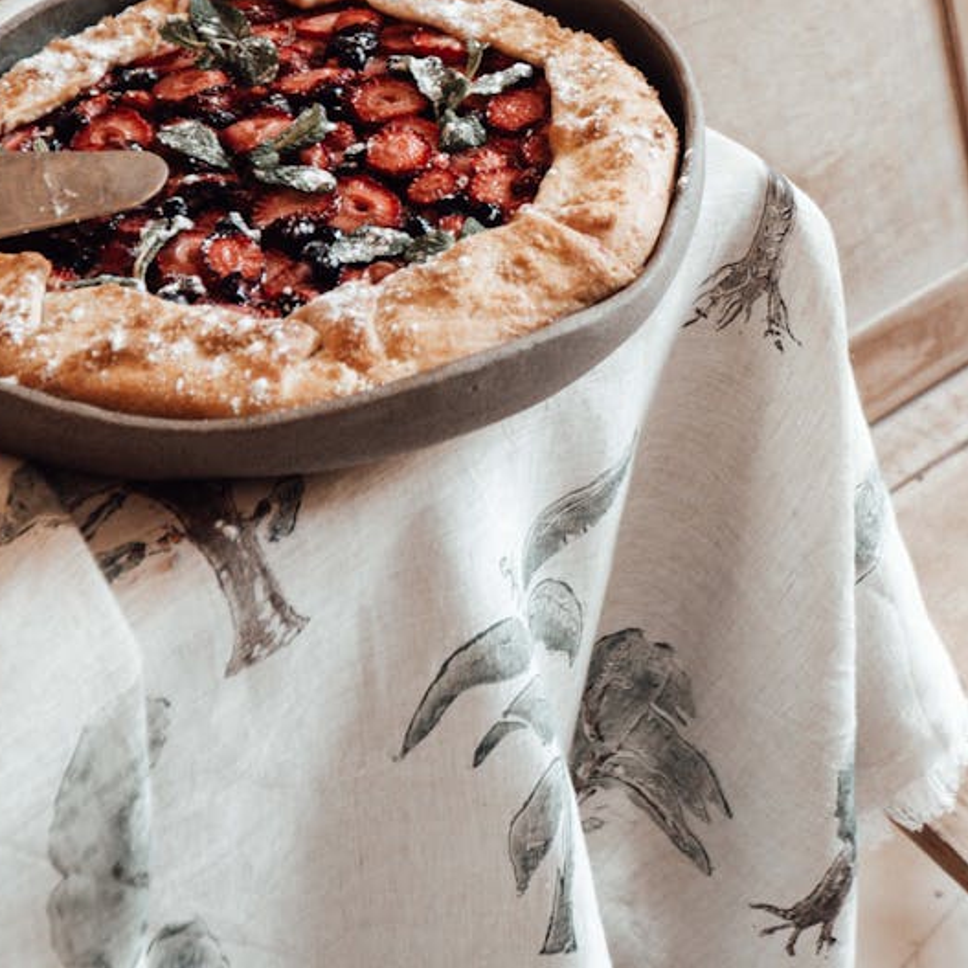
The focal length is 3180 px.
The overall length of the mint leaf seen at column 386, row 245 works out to 46 mm.
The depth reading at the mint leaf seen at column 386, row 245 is 1136 mm.
